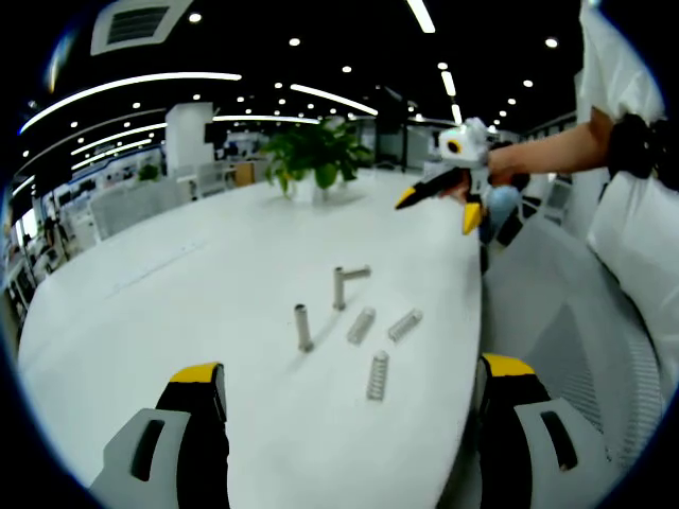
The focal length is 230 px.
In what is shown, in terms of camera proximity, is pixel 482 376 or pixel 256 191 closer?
pixel 482 376

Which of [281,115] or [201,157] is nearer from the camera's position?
[201,157]

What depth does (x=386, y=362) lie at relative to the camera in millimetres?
215

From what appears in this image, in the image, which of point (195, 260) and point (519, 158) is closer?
point (519, 158)

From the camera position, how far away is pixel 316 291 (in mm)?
325

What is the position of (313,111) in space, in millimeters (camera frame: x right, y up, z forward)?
(-910, 3975, 5097)

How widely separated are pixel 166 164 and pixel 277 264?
5.655 metres

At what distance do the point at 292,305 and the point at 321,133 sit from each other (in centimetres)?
58.3

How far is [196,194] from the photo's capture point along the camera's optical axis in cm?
250.2

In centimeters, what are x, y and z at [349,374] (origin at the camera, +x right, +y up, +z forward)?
(0.2, -11.4, 20.1)

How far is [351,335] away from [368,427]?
11.0 cm

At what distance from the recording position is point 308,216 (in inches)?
24.69

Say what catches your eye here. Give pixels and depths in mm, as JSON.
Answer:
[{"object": "pins", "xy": [302, 328], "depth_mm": 211}]

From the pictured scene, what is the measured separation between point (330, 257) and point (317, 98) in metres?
6.087

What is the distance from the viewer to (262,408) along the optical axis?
15.9cm

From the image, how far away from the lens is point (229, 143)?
15.125 feet

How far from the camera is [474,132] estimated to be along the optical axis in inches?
10.61

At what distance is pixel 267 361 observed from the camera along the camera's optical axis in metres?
0.209
